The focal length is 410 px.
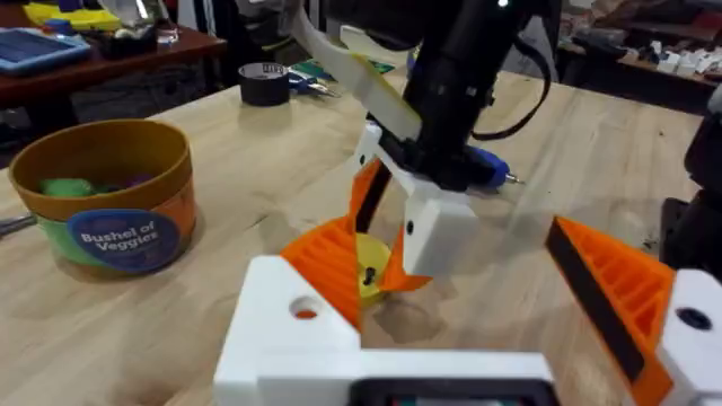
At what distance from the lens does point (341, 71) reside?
0.25 m

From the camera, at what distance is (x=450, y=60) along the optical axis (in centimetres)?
25.5

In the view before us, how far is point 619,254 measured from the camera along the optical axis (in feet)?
0.57

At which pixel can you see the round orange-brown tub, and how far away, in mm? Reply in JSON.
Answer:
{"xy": [109, 194], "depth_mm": 313}

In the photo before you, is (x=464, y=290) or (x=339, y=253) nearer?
(x=339, y=253)

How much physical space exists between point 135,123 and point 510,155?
0.49m

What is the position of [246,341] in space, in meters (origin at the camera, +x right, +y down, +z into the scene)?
(-0.033, 0.039, 0.121)

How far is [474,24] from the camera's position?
0.24 meters

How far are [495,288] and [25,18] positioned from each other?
1906 millimetres

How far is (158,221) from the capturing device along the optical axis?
1.157 feet

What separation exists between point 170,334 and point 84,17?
5.291ft

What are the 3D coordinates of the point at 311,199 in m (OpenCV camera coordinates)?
(-0.055, -0.010, 0.495)

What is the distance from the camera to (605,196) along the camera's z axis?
52.5 cm

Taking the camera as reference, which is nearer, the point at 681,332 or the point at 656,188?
the point at 681,332

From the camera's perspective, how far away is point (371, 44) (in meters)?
0.99

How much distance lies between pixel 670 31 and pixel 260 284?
228.4 centimetres

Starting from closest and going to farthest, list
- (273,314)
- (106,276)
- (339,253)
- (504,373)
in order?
(504,373) → (273,314) → (339,253) → (106,276)

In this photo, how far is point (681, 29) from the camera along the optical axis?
1.76m
